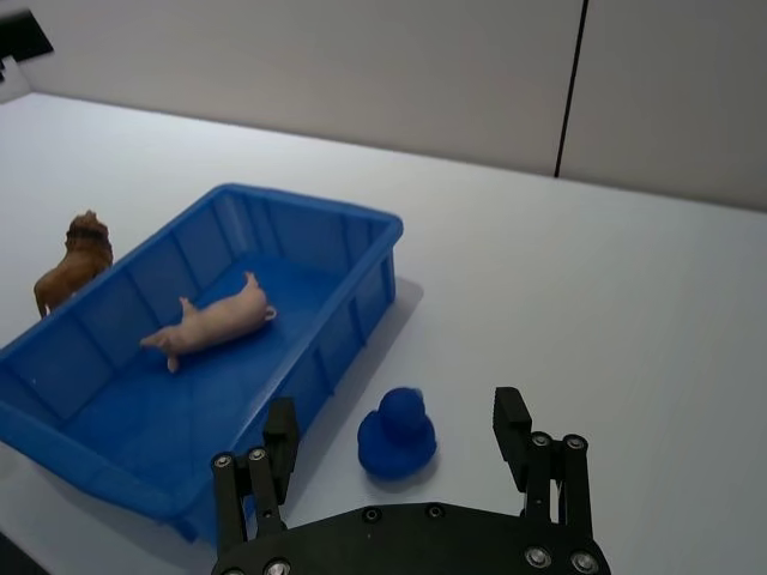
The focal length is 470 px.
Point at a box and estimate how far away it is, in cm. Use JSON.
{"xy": [312, 206], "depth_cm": 36.7}
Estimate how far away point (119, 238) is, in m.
0.499
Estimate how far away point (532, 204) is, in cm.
46.9
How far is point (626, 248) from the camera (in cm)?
41.2
